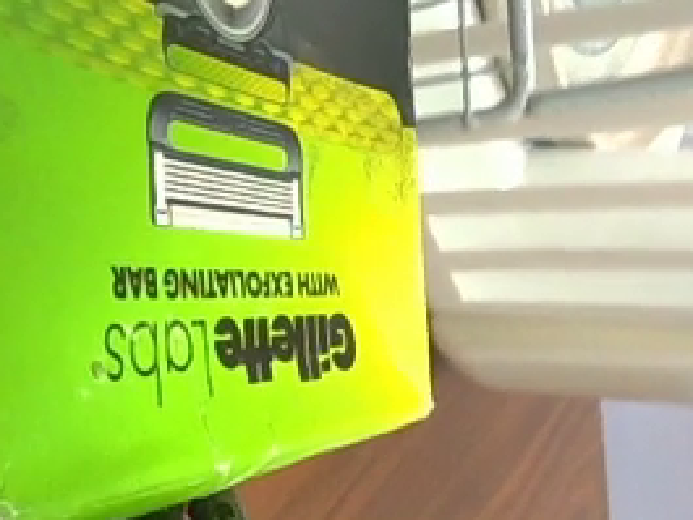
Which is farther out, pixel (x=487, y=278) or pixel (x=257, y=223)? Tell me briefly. Looking at pixel (x=487, y=278) and pixel (x=257, y=223), the one further back is pixel (x=487, y=278).
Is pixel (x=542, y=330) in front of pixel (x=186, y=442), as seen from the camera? No
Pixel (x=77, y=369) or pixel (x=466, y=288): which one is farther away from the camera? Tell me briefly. Between pixel (x=77, y=369) and pixel (x=466, y=288), the greater distance from the camera belongs to pixel (x=466, y=288).
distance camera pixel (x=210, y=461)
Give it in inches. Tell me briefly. From where the picture was taken, pixel (x=210, y=461) is about 4.0 inches away.
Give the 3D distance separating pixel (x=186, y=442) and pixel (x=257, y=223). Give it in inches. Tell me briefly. The 3D distance between pixel (x=186, y=442) and pixel (x=257, y=223) comes to 1.1 inches.
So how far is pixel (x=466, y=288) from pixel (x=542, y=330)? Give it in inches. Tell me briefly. A straight line from pixel (x=466, y=288) to pixel (x=542, y=330) would be 1.3 inches long.
